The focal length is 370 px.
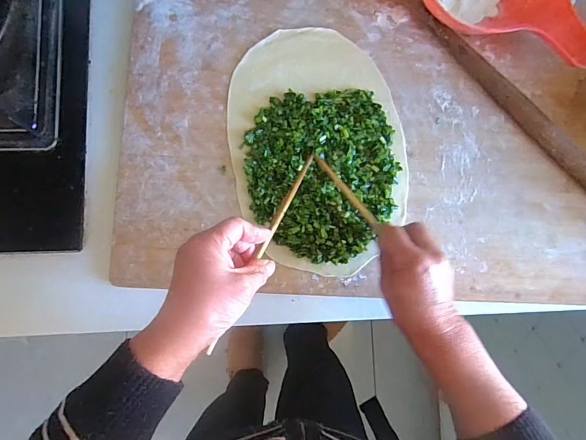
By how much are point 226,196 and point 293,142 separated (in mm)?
106

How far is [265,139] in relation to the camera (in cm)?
45.5

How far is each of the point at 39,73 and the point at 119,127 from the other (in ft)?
0.40

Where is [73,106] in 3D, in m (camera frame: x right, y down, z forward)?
(-0.277, -0.143, 0.458)

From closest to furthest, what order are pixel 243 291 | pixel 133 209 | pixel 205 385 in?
pixel 243 291 < pixel 133 209 < pixel 205 385

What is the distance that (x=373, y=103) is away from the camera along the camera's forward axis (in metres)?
0.48

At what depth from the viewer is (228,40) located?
1.555ft

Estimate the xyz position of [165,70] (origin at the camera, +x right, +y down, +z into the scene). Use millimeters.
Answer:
(-162, -189, 462)

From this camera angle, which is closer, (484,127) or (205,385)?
(484,127)

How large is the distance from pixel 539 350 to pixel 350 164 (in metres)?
0.60

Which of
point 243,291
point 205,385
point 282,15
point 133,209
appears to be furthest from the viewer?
point 205,385

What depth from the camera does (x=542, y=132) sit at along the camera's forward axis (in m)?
0.48

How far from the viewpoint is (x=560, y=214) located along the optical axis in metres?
0.49

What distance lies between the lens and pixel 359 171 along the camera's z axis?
46.3 centimetres

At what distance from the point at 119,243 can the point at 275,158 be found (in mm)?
213

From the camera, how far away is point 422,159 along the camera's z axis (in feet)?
1.58

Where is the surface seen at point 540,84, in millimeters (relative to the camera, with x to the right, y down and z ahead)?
(341, -187, 514)

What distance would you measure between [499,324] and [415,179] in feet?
1.81

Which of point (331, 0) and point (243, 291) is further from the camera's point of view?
point (331, 0)

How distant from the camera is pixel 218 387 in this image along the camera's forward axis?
3.716 ft

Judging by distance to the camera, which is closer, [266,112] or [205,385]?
[266,112]

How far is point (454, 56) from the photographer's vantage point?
0.49 m

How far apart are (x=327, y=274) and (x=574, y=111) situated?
0.41 meters
